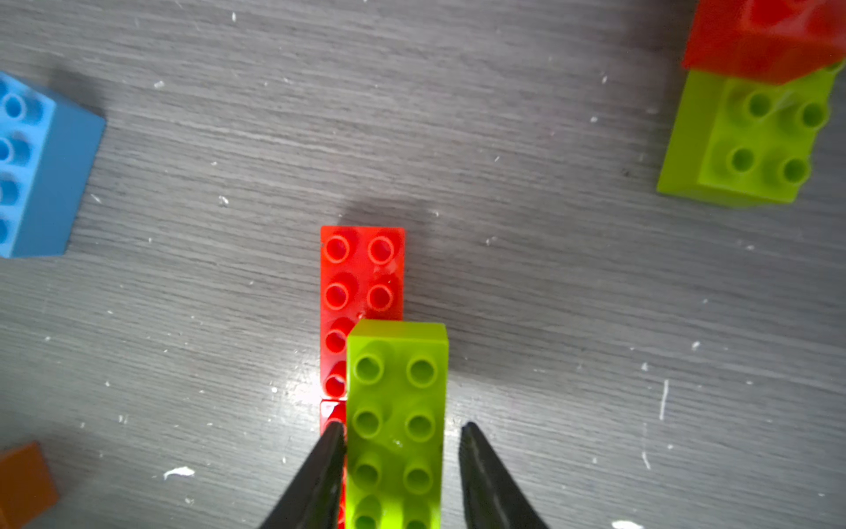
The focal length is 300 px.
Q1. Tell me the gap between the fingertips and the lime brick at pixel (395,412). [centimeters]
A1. 2.1 cm

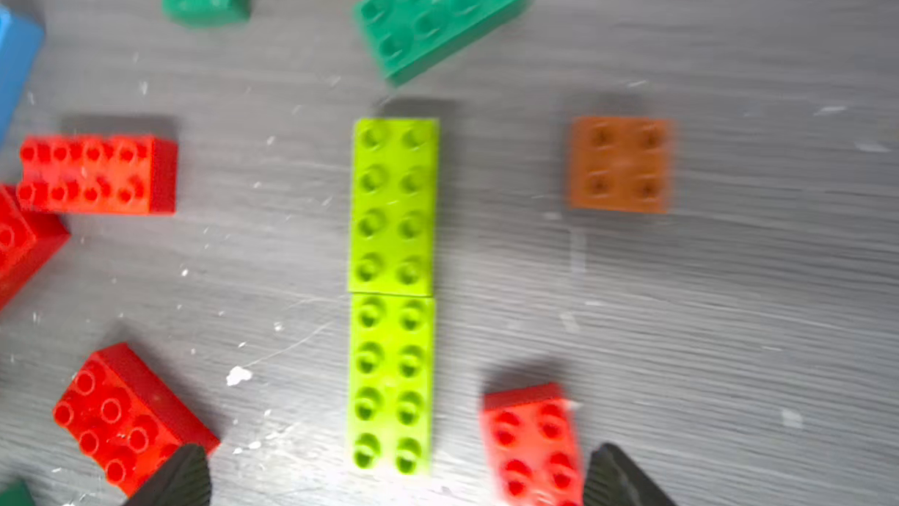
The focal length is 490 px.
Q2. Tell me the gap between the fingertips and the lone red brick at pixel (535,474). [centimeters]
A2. 10.4 cm

